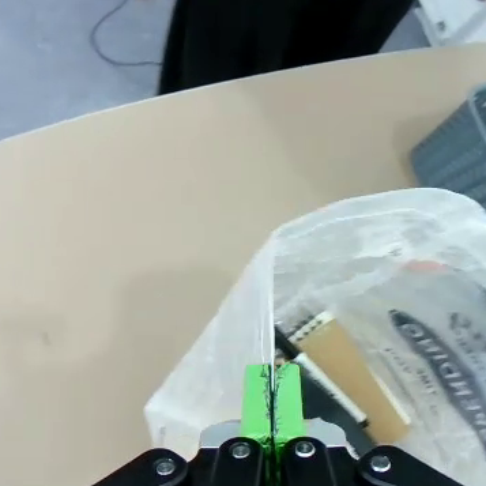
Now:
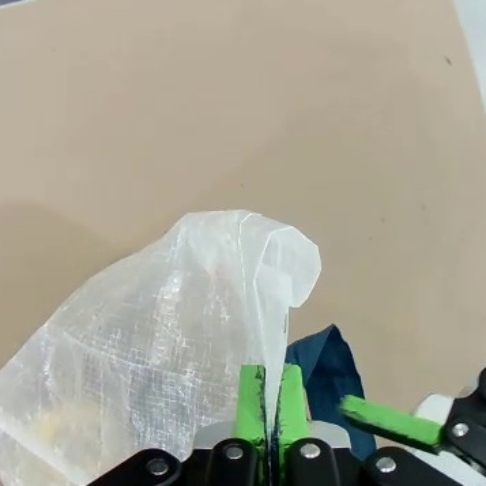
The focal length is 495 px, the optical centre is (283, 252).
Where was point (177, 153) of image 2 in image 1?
[337, 205]
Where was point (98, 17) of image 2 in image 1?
[263, 98]
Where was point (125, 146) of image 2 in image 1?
[294, 199]
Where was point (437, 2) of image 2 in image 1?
out of view
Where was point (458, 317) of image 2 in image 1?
out of view
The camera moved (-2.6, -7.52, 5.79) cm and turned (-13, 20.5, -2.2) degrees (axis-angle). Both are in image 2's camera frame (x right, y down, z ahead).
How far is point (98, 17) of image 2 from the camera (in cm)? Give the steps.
Same point in image 1: (263, 98)
Lens distortion: too large to triangulate
Depth by eye ≈ 35.0 cm
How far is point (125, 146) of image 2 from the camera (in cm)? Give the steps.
Same point in image 1: (294, 199)
Lens distortion: too large to triangulate
Depth by eye ≈ 37.2 cm
